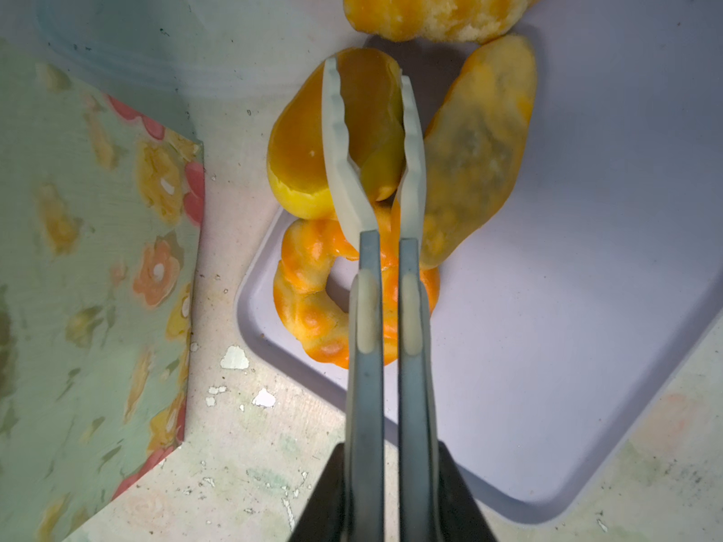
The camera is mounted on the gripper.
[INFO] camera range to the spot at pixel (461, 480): 7.3 cm
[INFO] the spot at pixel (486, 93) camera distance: 15.2 cm
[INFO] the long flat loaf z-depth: 15.4 cm
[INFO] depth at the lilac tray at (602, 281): 19.0 cm
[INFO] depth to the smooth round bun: 14.5 cm
